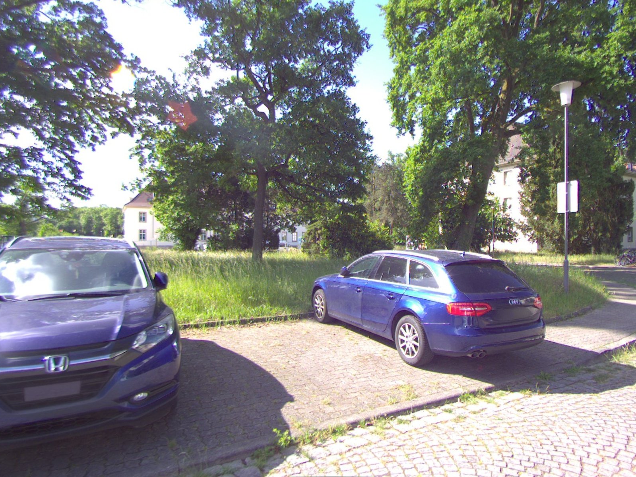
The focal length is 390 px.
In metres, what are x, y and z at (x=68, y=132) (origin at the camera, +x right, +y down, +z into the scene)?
(-13.72, -5.63, 22.20)

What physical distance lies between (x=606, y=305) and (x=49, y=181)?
29913 mm

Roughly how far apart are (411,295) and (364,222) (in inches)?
957

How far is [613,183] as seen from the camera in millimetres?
33302

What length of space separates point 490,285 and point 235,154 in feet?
48.3

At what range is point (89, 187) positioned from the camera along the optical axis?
1025 inches

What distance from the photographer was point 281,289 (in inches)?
342

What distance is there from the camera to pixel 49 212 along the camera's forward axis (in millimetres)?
26616

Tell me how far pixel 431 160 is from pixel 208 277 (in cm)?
1564

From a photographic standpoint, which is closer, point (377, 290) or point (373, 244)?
point (377, 290)

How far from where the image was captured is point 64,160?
24.1m

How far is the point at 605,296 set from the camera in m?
9.94

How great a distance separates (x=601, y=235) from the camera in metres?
37.8

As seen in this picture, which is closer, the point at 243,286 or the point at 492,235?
the point at 243,286

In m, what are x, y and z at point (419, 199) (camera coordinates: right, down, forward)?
(5.64, -2.05, 21.32)

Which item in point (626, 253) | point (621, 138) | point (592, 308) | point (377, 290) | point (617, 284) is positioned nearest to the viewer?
point (377, 290)

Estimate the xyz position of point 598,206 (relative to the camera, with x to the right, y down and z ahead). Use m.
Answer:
(24.60, -2.71, 33.26)

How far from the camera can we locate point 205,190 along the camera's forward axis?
170 ft

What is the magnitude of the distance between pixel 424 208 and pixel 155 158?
43.5 m

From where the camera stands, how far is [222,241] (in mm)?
44024

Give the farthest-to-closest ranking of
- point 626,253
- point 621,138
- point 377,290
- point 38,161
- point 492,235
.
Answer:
point 492,235 > point 626,253 > point 38,161 > point 621,138 > point 377,290

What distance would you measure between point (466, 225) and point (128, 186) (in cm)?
4014

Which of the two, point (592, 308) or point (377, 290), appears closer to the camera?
point (377, 290)
